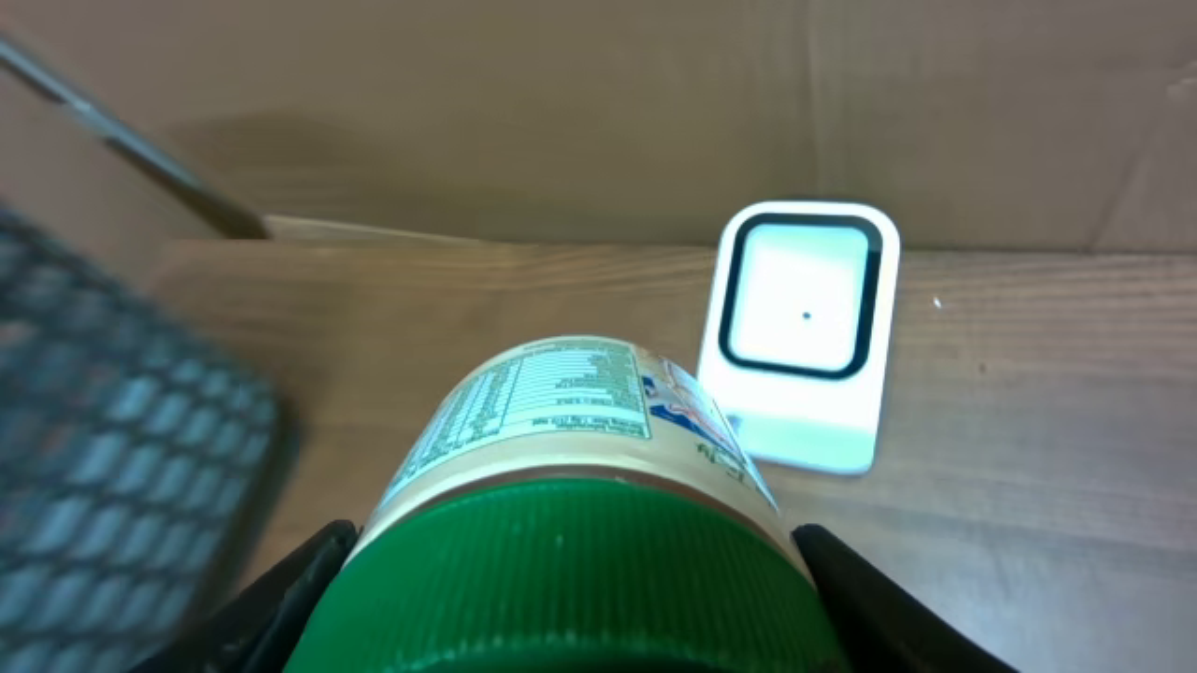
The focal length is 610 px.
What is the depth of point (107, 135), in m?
0.595
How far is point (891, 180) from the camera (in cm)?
32.9
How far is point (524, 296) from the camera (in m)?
0.468
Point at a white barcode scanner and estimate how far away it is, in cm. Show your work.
Location: (799, 315)
Edges: (780, 462), (813, 200)
Span in pixels = sqrt((813 - 780)^2 + (462 - 200)^2) = 264 px
Real span: about 14.0 cm
Distance = focal length * real span / span in pixels = 610 * 14.0 / 264 = 32.3 cm
